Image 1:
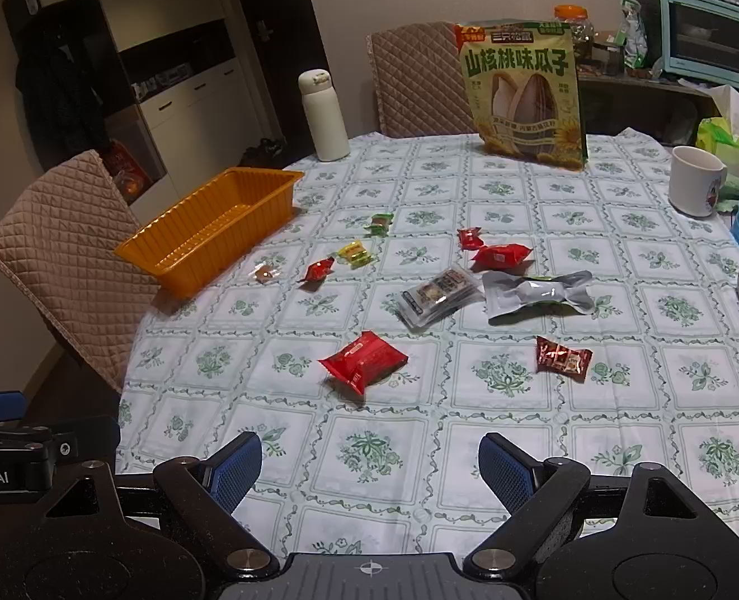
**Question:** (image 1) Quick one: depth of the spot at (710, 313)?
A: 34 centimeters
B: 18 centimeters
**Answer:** A

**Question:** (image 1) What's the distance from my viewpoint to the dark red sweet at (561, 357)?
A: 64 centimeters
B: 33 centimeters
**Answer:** B

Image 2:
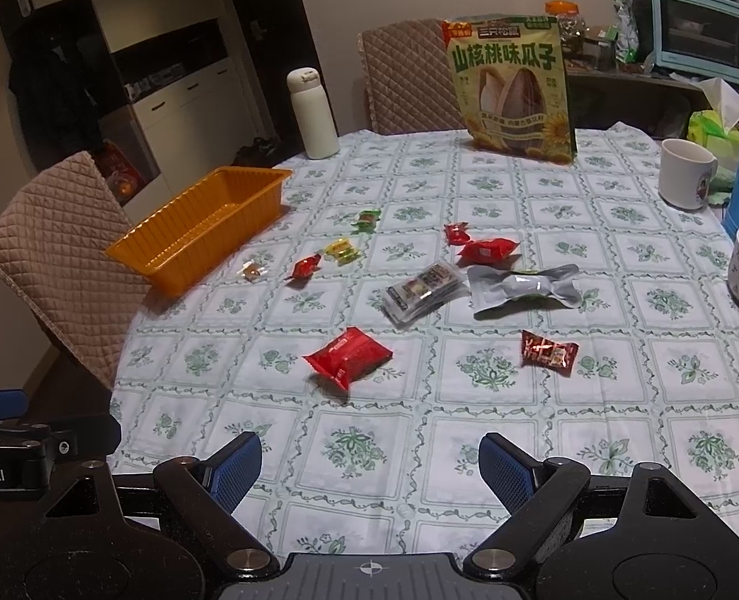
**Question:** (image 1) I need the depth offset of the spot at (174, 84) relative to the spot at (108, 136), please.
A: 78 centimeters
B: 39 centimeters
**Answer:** B

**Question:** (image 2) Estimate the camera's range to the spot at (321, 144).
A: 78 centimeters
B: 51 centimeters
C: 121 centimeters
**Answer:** A

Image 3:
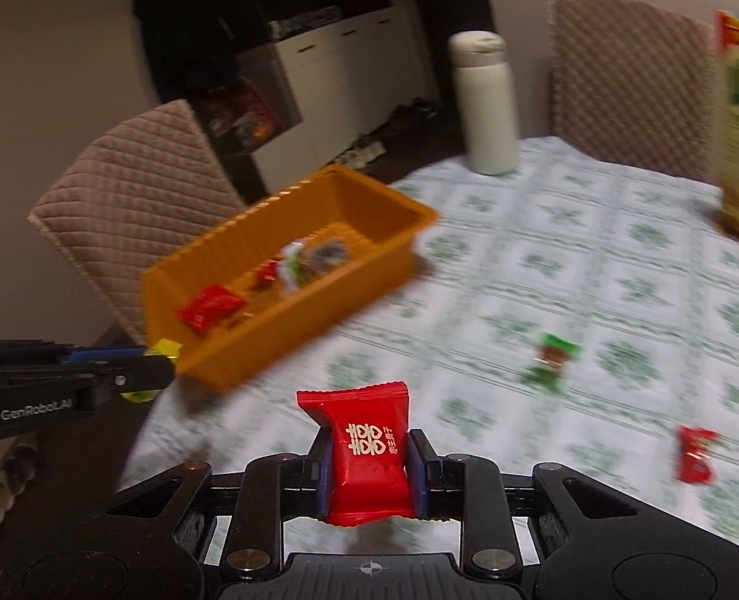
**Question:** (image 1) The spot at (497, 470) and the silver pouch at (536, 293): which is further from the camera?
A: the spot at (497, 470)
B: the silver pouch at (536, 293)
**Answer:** B

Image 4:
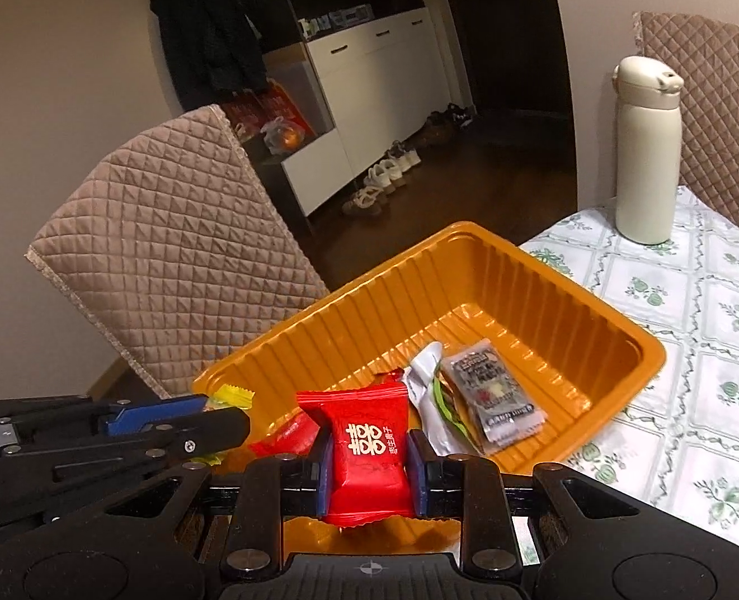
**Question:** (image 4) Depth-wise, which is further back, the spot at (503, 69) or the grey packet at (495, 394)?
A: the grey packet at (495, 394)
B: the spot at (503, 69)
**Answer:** B

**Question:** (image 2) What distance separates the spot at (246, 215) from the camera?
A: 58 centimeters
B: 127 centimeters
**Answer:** A

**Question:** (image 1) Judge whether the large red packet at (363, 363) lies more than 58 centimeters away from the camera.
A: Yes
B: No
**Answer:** B

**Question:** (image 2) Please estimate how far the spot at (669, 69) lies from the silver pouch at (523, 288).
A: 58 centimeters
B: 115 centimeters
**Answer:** B

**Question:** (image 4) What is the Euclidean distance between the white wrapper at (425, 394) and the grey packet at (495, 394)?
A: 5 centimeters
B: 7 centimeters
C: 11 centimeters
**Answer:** A

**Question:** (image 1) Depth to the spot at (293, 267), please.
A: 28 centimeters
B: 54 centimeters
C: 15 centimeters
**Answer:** B

